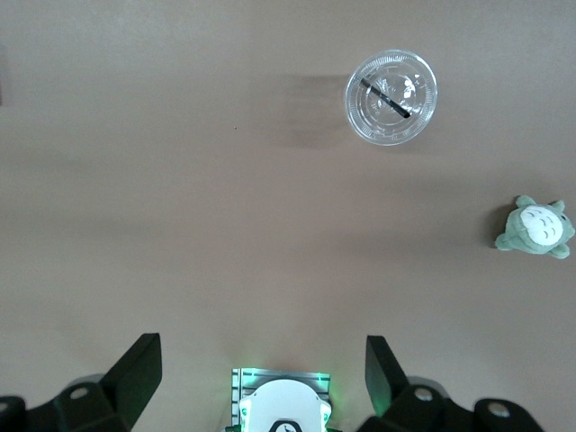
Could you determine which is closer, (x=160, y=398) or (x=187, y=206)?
(x=187, y=206)

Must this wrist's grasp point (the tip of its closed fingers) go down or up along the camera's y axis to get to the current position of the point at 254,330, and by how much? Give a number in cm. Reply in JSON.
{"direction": "down", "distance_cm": 15.4}

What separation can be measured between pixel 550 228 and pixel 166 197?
0.585m

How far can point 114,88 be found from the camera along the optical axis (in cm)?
50.3

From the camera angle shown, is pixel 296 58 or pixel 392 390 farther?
pixel 296 58

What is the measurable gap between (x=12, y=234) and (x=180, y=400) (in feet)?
1.483

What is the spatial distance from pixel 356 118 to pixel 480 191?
29.5cm

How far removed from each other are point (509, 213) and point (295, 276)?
14.56 inches

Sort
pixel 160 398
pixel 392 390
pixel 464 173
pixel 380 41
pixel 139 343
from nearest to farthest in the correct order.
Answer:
pixel 392 390
pixel 139 343
pixel 380 41
pixel 464 173
pixel 160 398

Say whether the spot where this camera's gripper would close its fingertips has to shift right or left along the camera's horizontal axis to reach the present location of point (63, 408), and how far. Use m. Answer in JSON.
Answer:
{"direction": "left", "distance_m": 0.054}

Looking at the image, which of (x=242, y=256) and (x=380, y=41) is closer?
(x=380, y=41)

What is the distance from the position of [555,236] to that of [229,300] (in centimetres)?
52.9

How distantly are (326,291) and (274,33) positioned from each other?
420 millimetres

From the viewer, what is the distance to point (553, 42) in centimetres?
47.6

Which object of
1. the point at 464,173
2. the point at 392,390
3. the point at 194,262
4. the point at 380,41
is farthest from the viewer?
the point at 194,262

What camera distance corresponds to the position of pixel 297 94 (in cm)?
50.3

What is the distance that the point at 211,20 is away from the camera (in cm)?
47.0

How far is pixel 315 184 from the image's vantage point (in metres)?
0.552

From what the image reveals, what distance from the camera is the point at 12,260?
0.606 meters

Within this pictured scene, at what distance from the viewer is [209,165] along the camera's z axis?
54.2cm

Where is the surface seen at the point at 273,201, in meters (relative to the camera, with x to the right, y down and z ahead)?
(-0.028, -0.026, 0.562)

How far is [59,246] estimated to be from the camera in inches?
23.43

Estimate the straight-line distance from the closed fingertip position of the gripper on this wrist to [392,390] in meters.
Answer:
0.068

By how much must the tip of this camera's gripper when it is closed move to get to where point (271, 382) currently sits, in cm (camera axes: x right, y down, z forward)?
(-2.6, 26.3, 51.3)

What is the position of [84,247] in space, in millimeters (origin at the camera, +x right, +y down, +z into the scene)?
(-355, 51, 596)

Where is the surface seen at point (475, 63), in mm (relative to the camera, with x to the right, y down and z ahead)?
(261, -217, 486)

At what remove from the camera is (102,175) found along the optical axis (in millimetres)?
550
